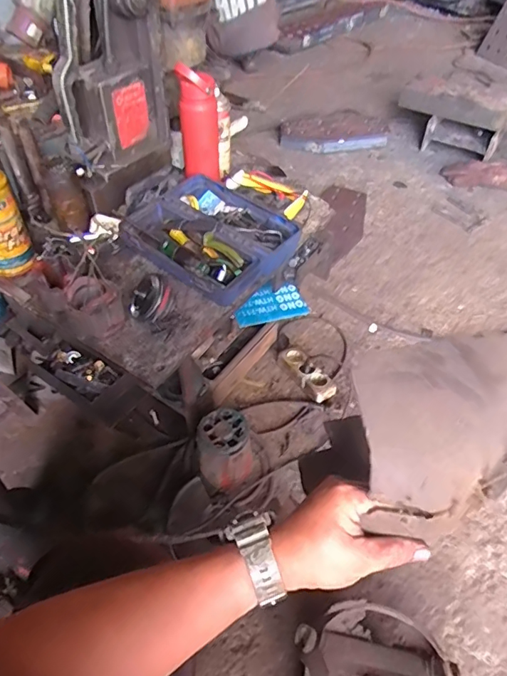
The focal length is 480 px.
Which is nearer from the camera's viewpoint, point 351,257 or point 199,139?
point 199,139

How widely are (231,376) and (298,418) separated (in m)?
0.175

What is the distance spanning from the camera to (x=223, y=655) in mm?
765

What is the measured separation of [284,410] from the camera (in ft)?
3.538

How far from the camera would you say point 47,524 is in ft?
2.886

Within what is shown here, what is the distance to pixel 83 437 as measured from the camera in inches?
38.76

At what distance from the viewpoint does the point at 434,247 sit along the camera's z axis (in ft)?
4.973

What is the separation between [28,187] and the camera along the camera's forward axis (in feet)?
3.241

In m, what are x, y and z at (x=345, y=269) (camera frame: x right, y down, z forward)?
(0.271, -0.204, 1.416)

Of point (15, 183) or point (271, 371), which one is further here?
point (271, 371)

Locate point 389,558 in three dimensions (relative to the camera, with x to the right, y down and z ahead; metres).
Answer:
(0.109, 0.177, 0.383)

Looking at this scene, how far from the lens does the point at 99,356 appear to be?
0.798 m

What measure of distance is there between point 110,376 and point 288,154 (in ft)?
4.666

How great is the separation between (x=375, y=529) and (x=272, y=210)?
2.462 feet

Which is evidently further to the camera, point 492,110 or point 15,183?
point 492,110

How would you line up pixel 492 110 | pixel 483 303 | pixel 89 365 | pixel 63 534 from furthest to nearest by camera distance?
pixel 492 110 → pixel 483 303 → pixel 63 534 → pixel 89 365

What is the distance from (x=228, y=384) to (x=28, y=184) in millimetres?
597

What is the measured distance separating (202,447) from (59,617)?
53.6 centimetres

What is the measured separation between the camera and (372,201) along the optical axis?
5.454 ft

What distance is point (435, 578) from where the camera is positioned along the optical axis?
2.792ft

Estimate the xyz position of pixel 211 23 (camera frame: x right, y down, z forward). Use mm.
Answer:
(-196, -1483, 2253)

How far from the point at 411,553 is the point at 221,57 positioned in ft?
8.623

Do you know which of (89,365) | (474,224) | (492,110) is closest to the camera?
(89,365)
